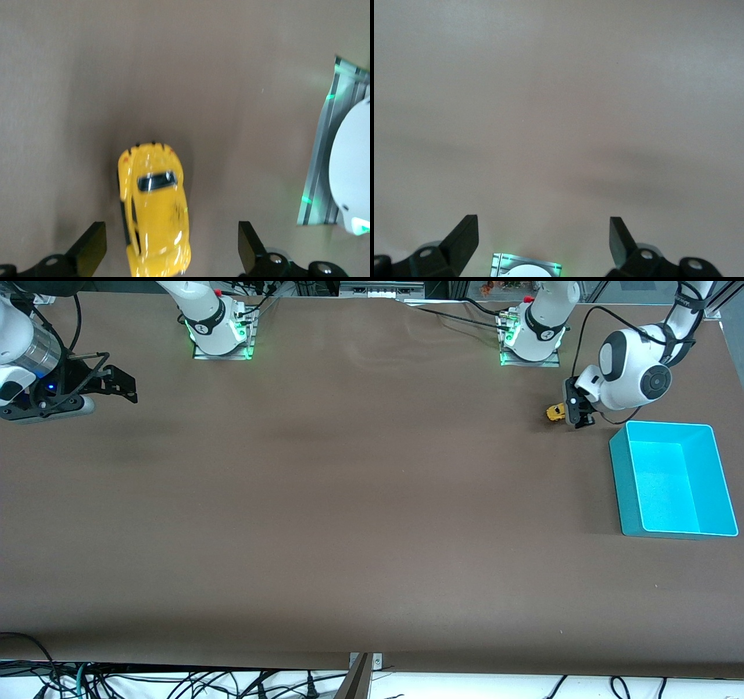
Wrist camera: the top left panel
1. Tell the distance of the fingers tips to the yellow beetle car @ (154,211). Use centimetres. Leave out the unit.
3.3
